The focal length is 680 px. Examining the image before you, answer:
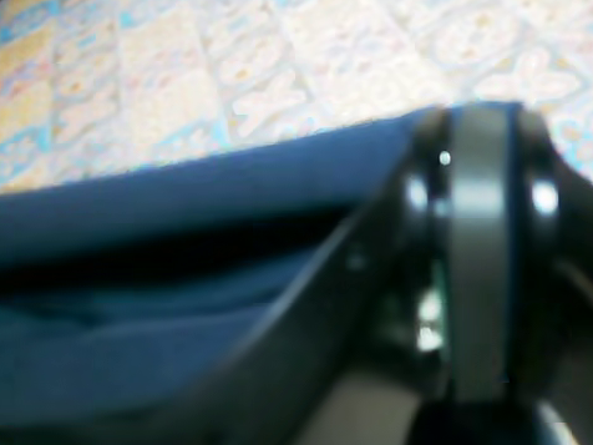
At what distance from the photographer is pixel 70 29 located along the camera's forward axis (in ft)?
3.068

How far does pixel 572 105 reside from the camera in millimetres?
424

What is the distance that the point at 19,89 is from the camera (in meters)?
0.878

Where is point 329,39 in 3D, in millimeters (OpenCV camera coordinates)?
(32, -167, 632)

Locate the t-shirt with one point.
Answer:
[69,244]

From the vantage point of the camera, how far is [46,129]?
0.779 metres

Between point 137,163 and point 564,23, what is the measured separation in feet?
1.263

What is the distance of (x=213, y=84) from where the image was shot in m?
0.680

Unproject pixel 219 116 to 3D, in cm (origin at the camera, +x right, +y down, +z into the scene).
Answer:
(-6.1, -9.3, 63.5)

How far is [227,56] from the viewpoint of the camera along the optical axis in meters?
0.702

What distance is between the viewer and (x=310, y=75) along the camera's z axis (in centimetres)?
60.6

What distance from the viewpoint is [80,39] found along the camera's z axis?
2.936 feet
